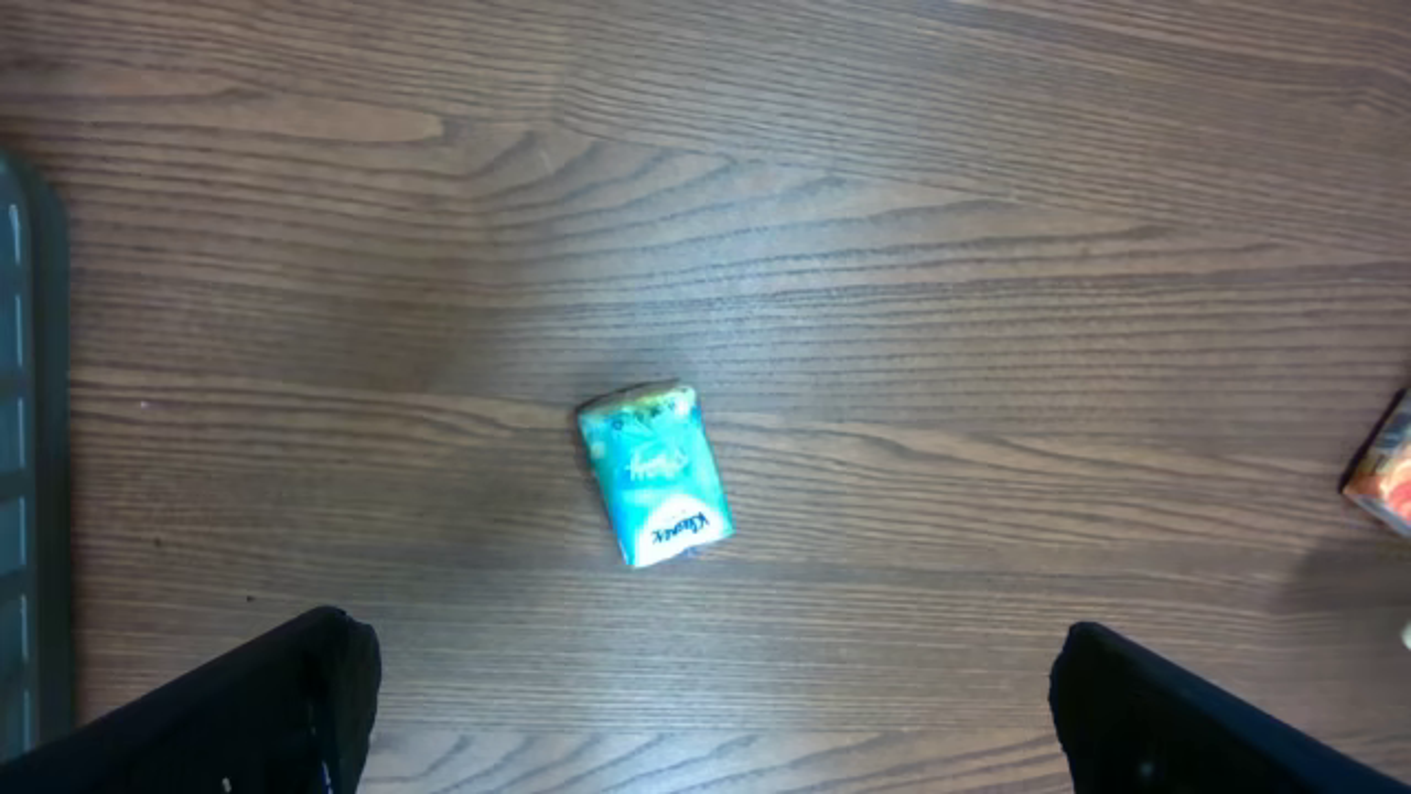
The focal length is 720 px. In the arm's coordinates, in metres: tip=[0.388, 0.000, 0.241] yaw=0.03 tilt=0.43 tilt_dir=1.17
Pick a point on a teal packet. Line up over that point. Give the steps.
Teal packet: pixel (640, 426)
Where the gripper would land: (612, 441)
Gap right in the picture: about 0.012 m
Gap up in the picture: about 0.007 m
Picture right, in the arm's axes = (cos(yaw), sin(yaw)) = (cos(0.03), sin(0.03)) = (1.000, 0.030)
Picture up, in the arm's axes = (-sin(yaw), cos(yaw)) = (-0.030, 1.000)
Move = gap right * picture right + gap up * picture up = 0.012 * (1.000, 0.030) + 0.007 * (-0.030, 1.000) = (0.012, 0.007) m
Target = tip + move = (0.388, 0.000) + (0.012, 0.007) = (0.400, 0.007) m
Length of the move = sqrt(0.012^2 + 0.007^2) = 0.014 m
Already lined up (within 0.02 m)? 0.014 < 0.02, so yes
